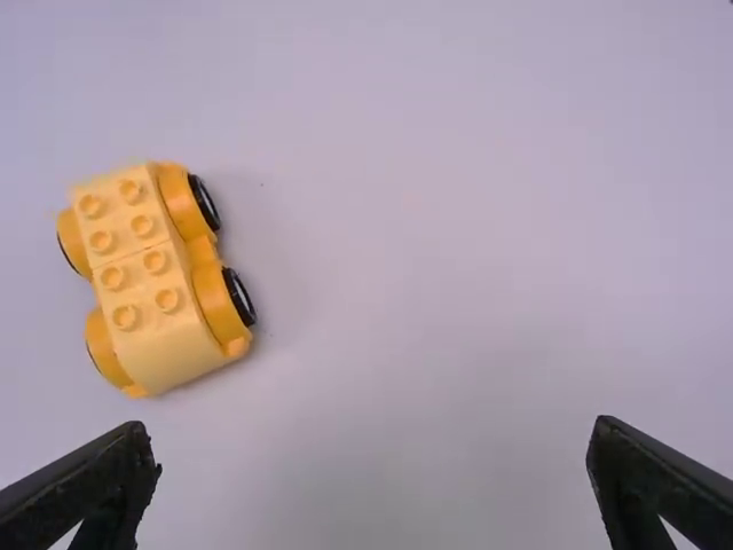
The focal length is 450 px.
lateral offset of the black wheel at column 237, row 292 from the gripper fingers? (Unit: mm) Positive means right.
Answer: -52
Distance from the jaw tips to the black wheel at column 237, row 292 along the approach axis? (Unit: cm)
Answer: 8.5
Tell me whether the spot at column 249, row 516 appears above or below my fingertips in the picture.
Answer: below
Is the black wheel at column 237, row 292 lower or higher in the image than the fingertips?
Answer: higher
